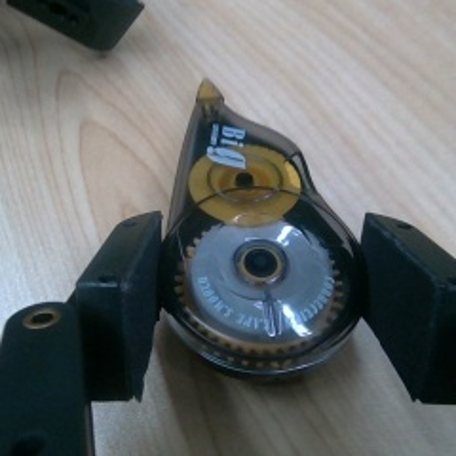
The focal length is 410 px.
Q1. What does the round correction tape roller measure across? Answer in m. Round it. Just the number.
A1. 0.04

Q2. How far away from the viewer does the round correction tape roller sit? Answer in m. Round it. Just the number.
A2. 0.08

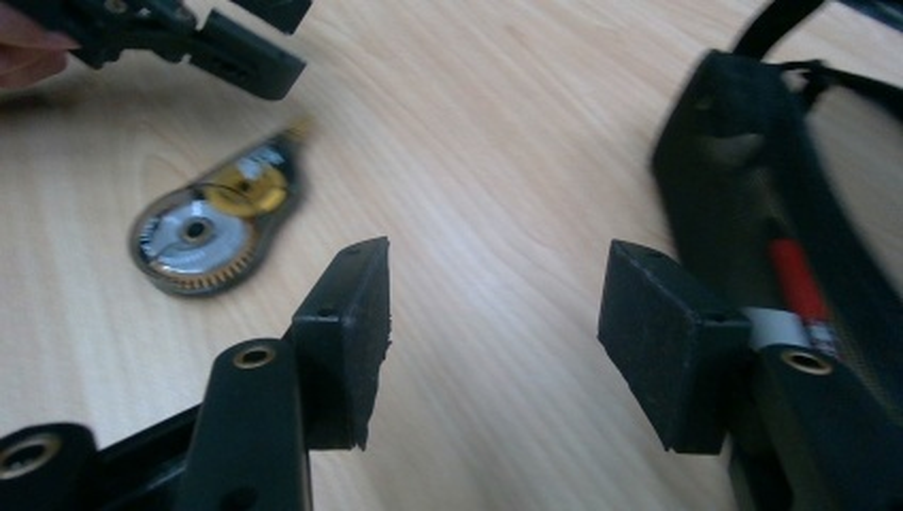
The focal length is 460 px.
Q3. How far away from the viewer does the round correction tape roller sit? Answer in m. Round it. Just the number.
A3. 0.18

